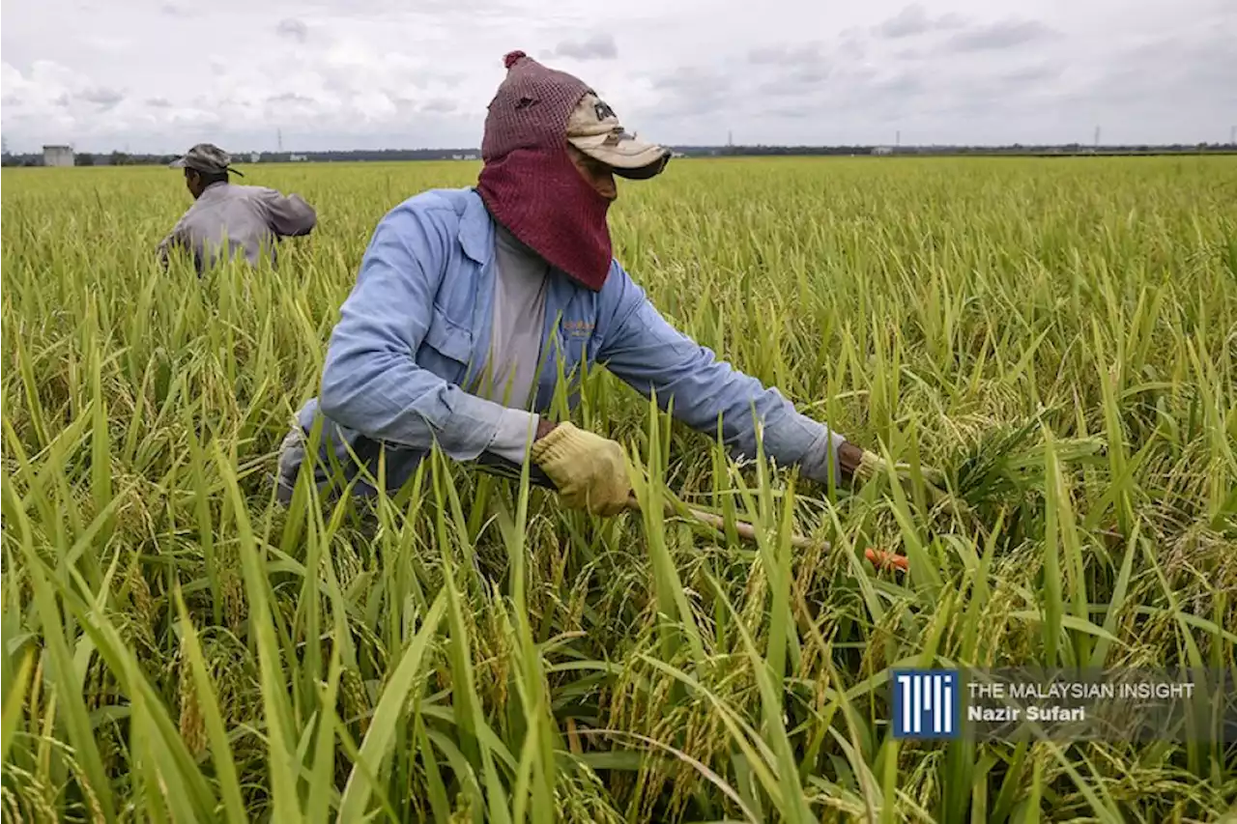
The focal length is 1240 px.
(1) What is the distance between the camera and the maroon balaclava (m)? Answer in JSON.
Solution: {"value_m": 1.88}
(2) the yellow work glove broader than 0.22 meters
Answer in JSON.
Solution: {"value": false}
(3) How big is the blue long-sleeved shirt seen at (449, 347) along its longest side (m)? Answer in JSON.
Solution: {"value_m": 0.80}
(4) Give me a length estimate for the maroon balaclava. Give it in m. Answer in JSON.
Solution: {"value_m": 0.38}
